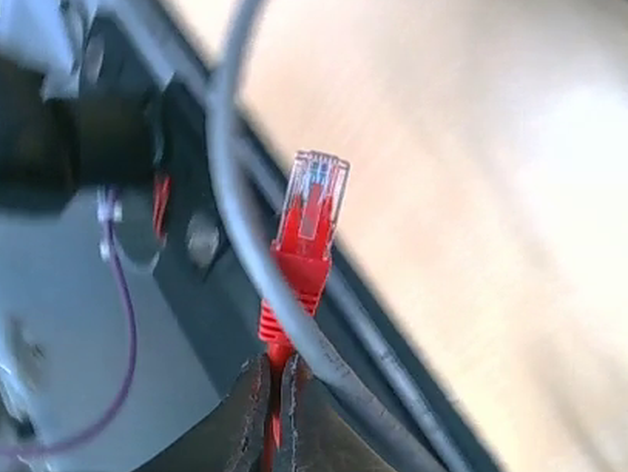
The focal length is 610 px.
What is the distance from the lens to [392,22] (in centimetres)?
26.0

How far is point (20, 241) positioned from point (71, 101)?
13.51 inches

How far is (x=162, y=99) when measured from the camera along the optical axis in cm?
38.2

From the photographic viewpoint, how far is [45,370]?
631 millimetres

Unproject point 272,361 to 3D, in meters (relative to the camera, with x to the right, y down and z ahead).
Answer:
(-0.009, 0.028, 0.132)

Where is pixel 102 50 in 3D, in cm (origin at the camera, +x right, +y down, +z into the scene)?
(-15.4, -13.4, 45.0)

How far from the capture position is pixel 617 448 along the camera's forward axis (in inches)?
8.29

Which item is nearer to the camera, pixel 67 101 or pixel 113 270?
pixel 67 101

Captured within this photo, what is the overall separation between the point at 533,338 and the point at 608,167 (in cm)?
6.9

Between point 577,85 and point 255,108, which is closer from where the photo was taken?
point 577,85

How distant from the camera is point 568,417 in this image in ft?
0.73

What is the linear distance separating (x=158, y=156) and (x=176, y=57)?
2.40 inches

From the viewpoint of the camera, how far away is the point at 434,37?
0.806 feet

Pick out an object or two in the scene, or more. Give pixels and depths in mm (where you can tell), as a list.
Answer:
- smooth grey cable (243, 175)
- plug (315, 207): 126 mm

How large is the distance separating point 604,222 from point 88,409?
0.50 metres

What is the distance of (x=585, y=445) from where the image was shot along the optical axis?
21.9 cm

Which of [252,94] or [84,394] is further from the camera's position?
[84,394]

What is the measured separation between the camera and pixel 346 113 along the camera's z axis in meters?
0.28
